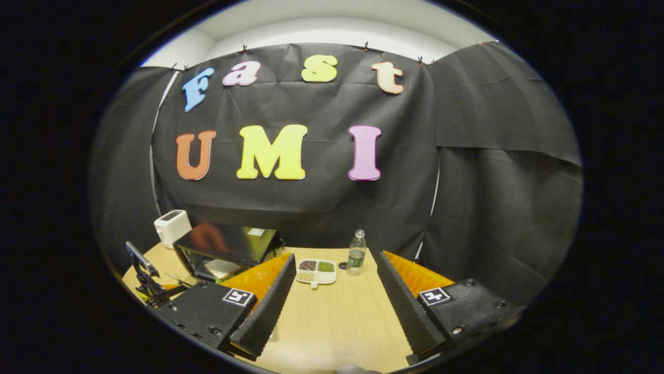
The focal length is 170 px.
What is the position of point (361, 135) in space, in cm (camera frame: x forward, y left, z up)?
(71.2, -12.9, 27.9)

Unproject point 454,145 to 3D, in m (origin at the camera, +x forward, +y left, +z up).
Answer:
(0.614, -0.576, 0.241)

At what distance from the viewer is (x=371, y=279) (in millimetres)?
535

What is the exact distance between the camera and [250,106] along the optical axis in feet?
2.15

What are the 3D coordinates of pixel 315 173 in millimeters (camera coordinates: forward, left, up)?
(734, 79, 85)

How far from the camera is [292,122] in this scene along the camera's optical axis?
27.27 inches

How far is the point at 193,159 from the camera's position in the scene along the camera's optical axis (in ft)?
2.04

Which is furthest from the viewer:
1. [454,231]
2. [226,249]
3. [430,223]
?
[430,223]

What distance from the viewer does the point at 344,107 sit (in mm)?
697

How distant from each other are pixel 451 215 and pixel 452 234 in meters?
0.10

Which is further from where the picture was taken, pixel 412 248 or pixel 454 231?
pixel 412 248

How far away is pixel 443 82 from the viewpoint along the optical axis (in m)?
0.58

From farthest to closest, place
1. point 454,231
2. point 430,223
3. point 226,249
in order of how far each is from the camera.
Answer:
1. point 430,223
2. point 454,231
3. point 226,249

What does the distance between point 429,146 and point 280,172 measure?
756 millimetres

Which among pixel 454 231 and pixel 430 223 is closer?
pixel 454 231

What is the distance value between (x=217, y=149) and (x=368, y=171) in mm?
748

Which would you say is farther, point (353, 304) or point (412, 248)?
point (412, 248)

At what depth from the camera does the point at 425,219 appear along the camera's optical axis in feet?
2.62

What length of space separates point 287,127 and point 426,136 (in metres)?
0.69

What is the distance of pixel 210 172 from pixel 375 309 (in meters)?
0.95

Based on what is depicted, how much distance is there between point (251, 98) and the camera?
0.65m

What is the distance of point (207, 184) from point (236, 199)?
0.634 ft

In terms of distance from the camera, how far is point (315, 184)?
741 mm
